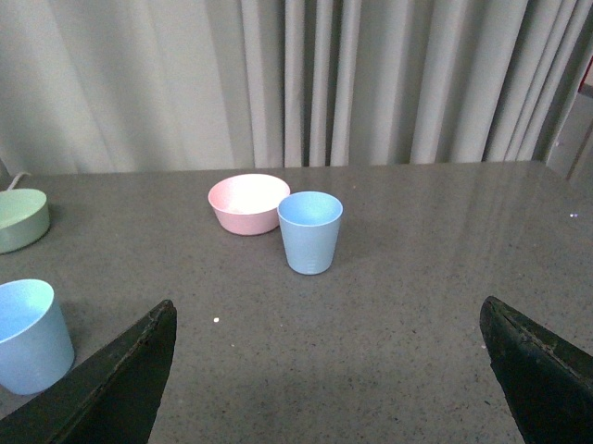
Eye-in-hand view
Input: What's the overall length of the cup seen at <309, 215>? I need it in inches.
Output: Physically, the cup seen at <309, 215> is about 4.0in in length.
Input: Hey, how wide's the cup seen at <309, 215>? I need it in inches.
Output: The span of the cup seen at <309, 215> from edge to edge is 2.5in.
Input: Depth estimate for the cup seen at <309, 215>, please. I need it in inches.
Output: The cup seen at <309, 215> has a depth from the camera of 18.5in.
